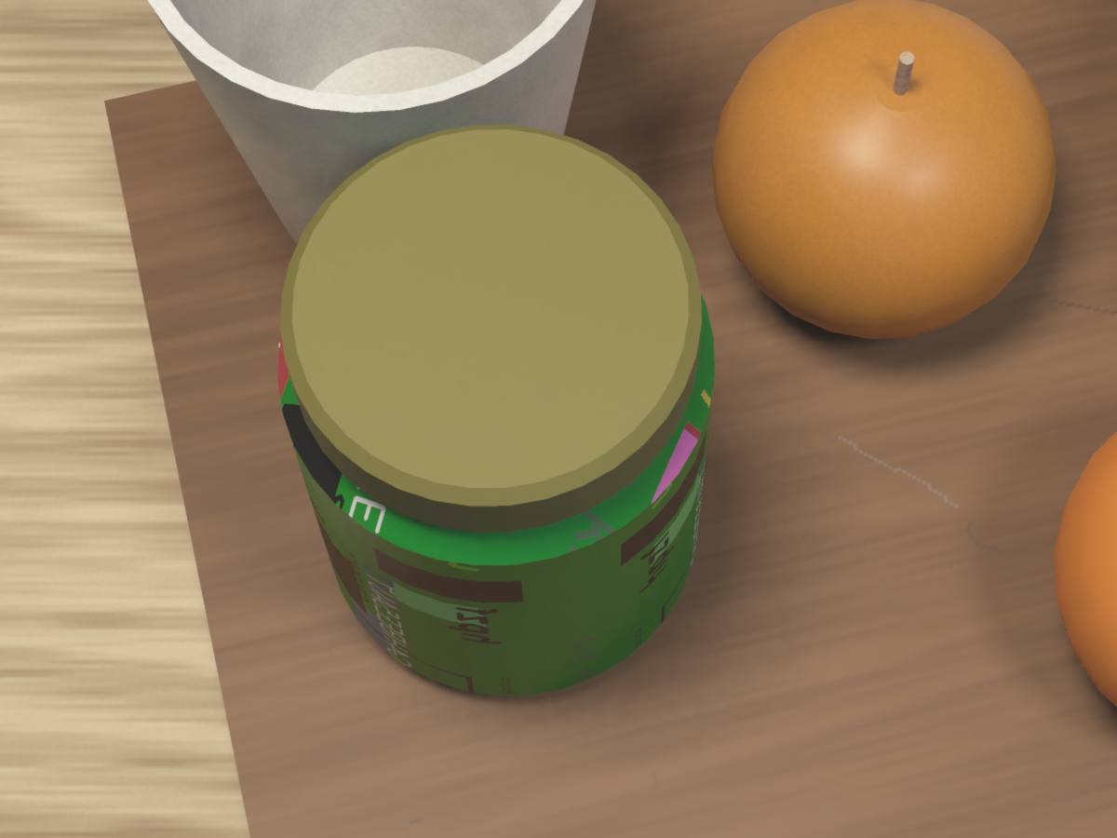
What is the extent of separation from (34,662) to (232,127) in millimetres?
106

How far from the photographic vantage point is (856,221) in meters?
0.408

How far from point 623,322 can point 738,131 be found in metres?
0.084

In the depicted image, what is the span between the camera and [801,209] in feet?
1.350

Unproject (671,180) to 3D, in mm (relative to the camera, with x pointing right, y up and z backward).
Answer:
(22, 47, -467)

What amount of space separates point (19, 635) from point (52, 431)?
1.59 inches

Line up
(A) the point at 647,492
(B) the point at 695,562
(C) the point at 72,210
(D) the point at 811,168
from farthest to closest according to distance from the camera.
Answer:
(C) the point at 72,210
(B) the point at 695,562
(D) the point at 811,168
(A) the point at 647,492

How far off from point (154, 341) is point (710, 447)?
0.356 ft

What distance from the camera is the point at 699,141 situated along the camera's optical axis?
471mm

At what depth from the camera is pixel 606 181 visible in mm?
359

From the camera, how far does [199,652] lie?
1.420 ft

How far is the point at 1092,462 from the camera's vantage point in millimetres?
405

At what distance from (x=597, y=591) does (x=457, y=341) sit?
0.054 meters

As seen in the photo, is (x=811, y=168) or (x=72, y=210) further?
(x=72, y=210)

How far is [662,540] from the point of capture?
1.254ft

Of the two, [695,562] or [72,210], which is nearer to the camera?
[695,562]

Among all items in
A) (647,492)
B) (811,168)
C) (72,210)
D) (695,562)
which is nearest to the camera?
(647,492)

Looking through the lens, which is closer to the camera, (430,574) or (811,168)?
(430,574)

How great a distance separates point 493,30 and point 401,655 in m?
0.126

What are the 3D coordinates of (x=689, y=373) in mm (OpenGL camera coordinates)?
(19, 7, -348)

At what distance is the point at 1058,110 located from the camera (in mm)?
472

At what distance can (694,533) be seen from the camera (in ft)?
1.358

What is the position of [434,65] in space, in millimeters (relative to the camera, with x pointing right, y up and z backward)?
(-25, 70, -474)
